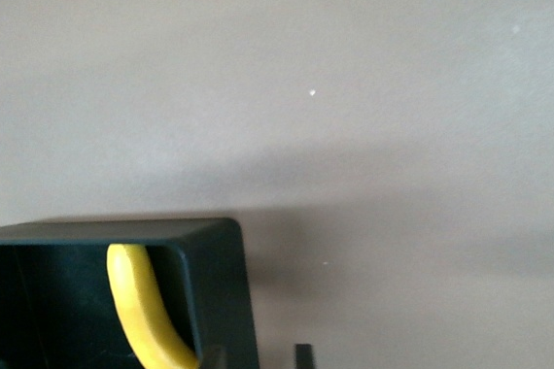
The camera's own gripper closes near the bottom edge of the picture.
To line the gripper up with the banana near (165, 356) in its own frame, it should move 9.9 centimeters left and 8.4 centimeters down.
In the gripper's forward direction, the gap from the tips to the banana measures 18.4 centimeters.
